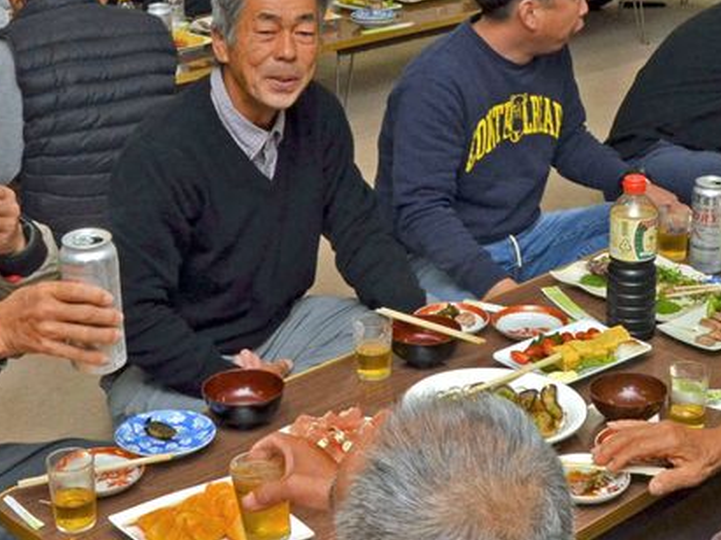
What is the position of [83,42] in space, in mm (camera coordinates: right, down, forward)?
(-769, -631, 4288)

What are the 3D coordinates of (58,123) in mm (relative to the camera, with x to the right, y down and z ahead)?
(-842, -409, 4325)

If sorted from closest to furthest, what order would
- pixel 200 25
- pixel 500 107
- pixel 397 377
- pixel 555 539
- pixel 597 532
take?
pixel 555 539, pixel 597 532, pixel 397 377, pixel 500 107, pixel 200 25

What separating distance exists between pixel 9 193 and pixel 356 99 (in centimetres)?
436

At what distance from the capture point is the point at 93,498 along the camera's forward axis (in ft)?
8.39

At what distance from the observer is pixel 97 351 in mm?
2433

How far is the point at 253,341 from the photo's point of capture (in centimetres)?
361

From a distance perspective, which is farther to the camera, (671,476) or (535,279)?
(535,279)

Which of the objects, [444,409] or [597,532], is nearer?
[444,409]

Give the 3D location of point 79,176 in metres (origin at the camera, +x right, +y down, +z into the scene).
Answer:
(-0.80, -0.27, 4.40)

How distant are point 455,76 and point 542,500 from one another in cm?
245

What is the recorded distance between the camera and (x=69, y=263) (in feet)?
7.98

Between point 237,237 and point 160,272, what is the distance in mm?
222

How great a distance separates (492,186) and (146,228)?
117 cm

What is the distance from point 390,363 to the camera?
302 cm

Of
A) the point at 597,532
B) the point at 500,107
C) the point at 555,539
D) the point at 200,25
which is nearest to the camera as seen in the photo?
the point at 555,539

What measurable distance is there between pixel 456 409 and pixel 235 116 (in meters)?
1.83

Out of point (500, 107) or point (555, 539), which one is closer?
point (555, 539)

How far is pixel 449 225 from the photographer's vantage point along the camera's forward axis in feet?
12.9

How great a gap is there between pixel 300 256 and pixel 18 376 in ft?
4.56

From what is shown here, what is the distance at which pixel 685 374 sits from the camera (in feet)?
9.32

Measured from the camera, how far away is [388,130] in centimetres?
406

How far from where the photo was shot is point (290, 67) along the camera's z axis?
340cm
